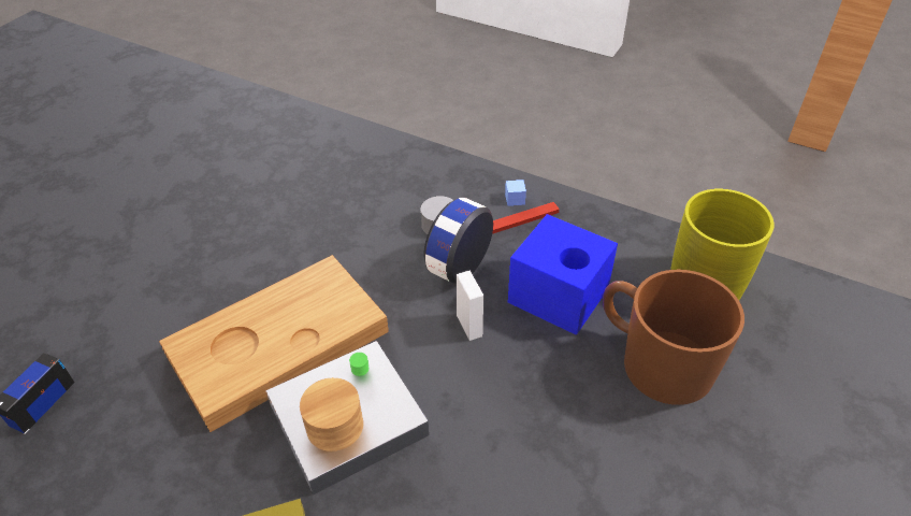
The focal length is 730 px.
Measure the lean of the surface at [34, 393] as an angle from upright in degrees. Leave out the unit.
1
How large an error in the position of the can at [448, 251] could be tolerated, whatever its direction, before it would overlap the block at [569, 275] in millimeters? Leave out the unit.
50
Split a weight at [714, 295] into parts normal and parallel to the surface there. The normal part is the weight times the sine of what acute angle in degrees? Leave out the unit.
2
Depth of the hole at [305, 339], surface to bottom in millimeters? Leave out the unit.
3
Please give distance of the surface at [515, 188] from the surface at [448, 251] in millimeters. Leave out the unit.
169
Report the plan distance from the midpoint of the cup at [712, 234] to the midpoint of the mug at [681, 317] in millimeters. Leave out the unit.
124
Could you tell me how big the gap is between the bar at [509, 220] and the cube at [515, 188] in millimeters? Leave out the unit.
15
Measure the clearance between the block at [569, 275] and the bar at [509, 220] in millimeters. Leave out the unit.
58
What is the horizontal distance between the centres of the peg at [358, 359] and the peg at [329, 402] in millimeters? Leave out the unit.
62
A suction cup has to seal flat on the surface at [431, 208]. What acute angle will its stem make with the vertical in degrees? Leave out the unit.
0
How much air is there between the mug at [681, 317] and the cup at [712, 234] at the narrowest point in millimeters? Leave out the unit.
36
